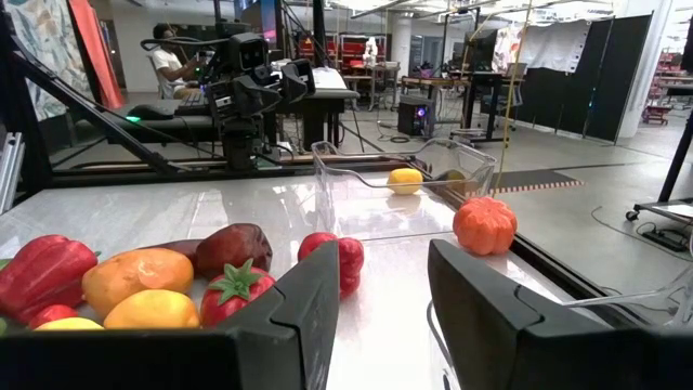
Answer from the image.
How far is the red pepper at [44, 271] beyond where the jaws currently end, along the gripper axis? Report lengths in inches. Approximately 6.6 inches
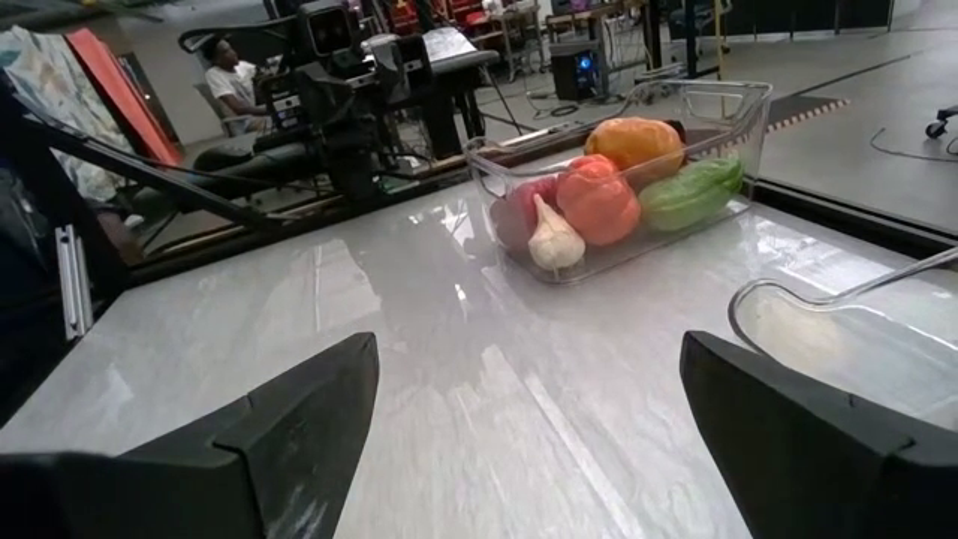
How far is the orange pumpkin at [596, 202] beyond where the jaws currently end, along the gripper axis? Report lengths in inches. Approximately 12.2 inches
